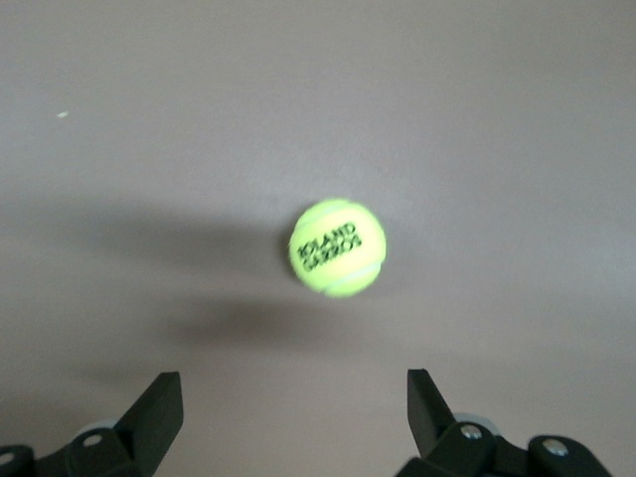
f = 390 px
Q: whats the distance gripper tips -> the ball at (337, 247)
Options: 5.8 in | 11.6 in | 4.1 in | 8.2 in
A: 4.1 in
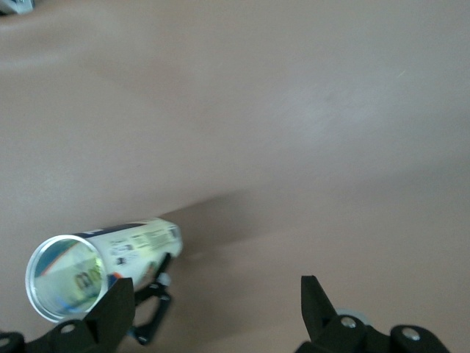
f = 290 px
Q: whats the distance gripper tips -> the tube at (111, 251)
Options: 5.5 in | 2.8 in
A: 5.5 in
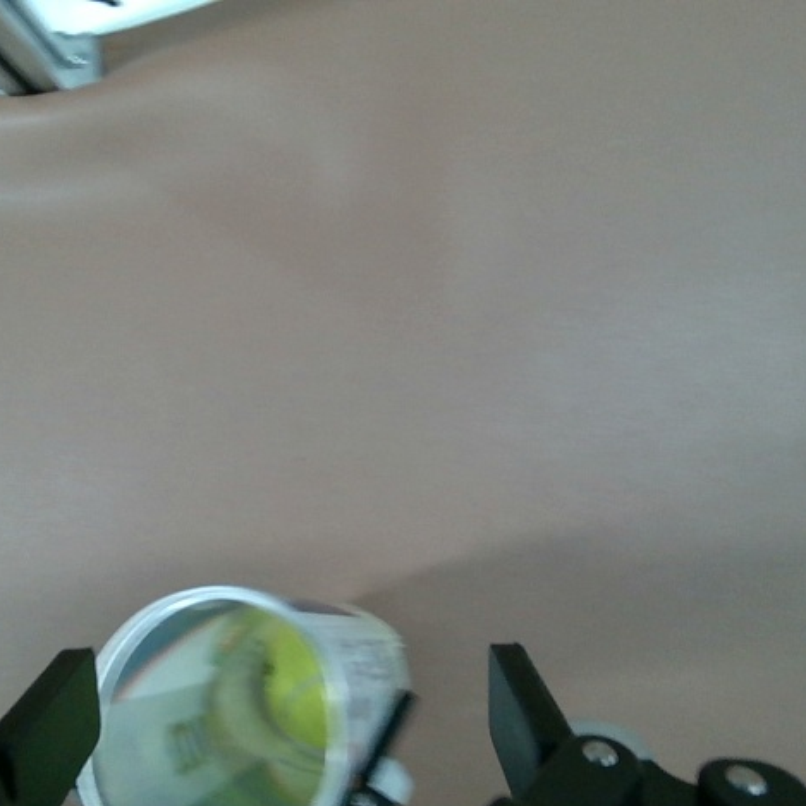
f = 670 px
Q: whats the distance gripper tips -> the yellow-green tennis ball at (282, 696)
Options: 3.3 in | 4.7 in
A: 4.7 in
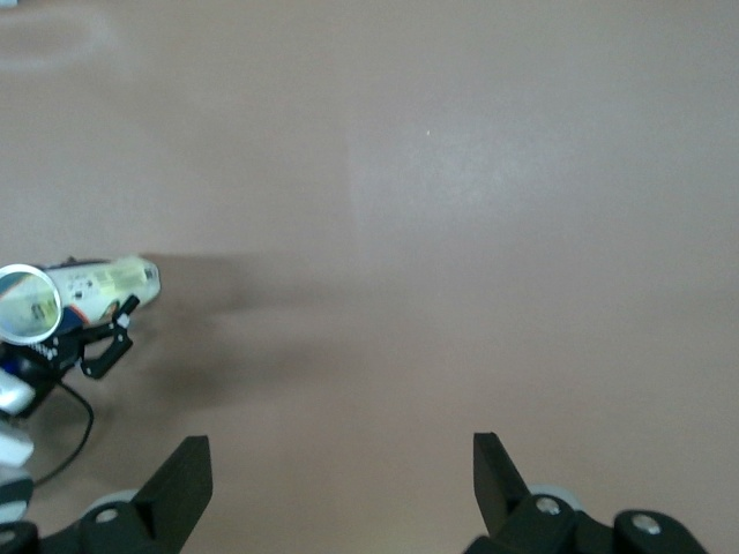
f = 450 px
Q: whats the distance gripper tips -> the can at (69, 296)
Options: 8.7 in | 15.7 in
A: 15.7 in
